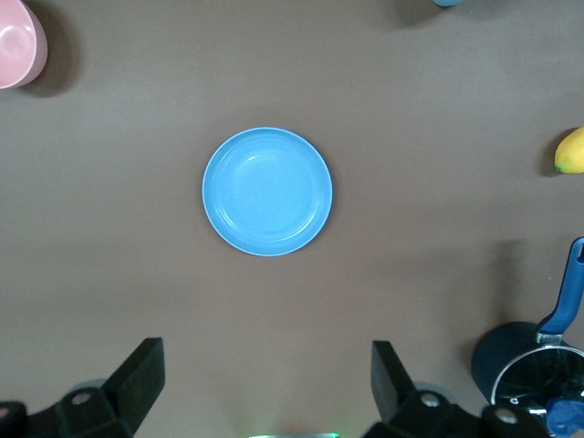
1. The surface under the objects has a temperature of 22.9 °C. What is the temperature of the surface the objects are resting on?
22.9 °C
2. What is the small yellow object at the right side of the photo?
It looks like a lemon.
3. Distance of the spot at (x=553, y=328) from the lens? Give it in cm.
52.4 cm
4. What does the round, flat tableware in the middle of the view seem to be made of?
Probably plastic
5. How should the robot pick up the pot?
Grip it firmly by its handle and keep it level so that nothing inside falls out.
